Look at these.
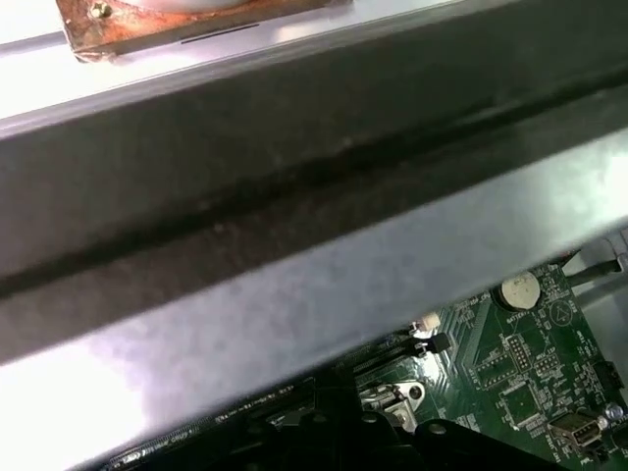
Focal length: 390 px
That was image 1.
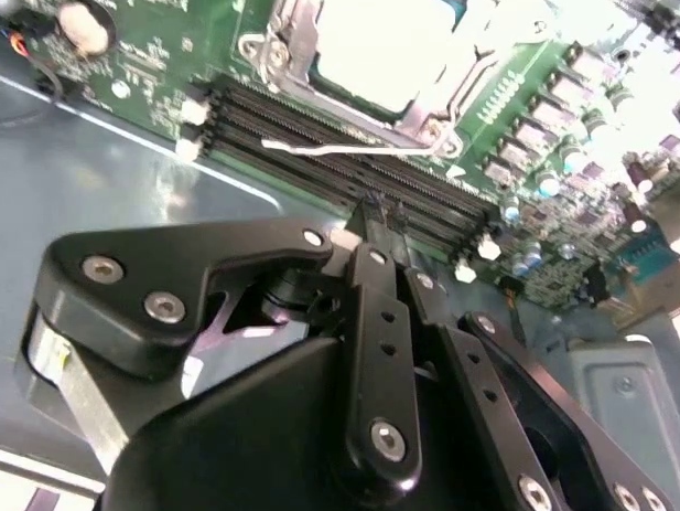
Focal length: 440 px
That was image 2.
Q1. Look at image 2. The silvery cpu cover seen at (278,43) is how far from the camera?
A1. 16.8 centimeters

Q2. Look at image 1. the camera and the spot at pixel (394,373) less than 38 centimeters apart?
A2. Yes

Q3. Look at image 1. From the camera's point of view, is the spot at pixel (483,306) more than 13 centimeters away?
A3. Yes

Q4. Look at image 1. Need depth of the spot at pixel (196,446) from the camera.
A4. 9.5 centimeters

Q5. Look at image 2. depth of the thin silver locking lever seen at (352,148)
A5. 20.0 centimeters

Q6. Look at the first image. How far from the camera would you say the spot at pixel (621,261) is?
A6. 21.0 centimeters

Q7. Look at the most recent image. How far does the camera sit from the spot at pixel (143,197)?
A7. 19.3 centimeters

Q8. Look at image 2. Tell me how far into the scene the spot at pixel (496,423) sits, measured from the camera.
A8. 7.5 centimeters

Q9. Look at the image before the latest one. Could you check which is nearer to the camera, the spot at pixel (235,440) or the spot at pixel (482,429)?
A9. The spot at pixel (235,440)

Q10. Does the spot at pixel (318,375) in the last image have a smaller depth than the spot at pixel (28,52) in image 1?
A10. Yes

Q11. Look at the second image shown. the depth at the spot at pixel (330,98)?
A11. 18.2 centimeters

